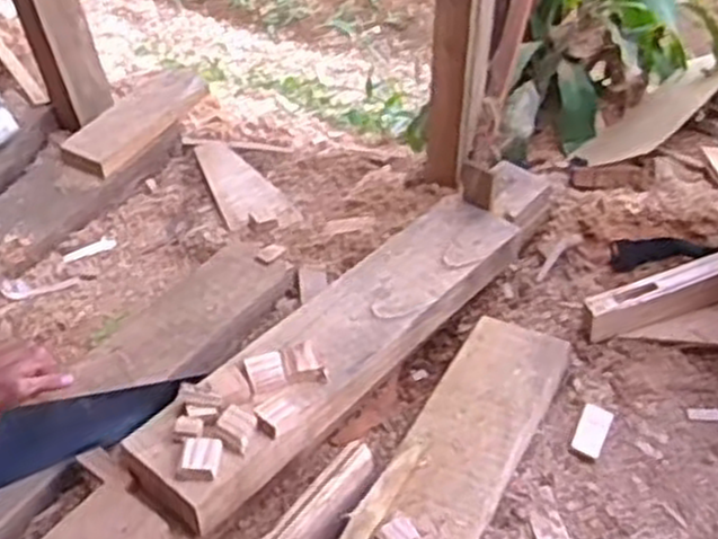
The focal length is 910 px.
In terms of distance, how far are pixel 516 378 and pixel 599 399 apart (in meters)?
0.108

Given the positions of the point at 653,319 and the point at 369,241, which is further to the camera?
the point at 369,241

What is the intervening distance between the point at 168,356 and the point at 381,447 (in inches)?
11.43

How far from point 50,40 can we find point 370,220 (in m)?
0.649

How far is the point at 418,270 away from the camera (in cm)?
113.6

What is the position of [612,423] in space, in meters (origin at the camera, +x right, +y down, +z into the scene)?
(0.299, 0.181, 1.055)

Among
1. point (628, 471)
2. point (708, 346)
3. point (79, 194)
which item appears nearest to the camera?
point (628, 471)

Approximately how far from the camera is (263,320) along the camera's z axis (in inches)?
47.93

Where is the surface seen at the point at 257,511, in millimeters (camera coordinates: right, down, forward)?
(-111, 265, 995)

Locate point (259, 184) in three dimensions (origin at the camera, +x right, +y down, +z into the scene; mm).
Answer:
(-161, -138, 1484)

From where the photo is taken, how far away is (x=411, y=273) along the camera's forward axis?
3.712ft

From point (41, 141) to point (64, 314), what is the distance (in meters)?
0.459

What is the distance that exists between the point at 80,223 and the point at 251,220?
0.259m

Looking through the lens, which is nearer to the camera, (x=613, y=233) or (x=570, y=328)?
(x=570, y=328)

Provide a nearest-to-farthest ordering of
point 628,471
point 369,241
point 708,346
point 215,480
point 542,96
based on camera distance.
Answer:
point 215,480 < point 628,471 < point 708,346 < point 369,241 < point 542,96

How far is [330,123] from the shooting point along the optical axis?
236.7 cm

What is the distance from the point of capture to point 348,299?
1093 mm

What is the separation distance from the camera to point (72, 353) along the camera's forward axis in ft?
4.014

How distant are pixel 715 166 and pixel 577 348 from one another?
22.56 inches

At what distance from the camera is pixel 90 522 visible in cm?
89.3

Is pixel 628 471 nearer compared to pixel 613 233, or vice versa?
pixel 628 471

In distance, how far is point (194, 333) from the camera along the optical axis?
3.830 ft

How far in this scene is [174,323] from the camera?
3.890ft
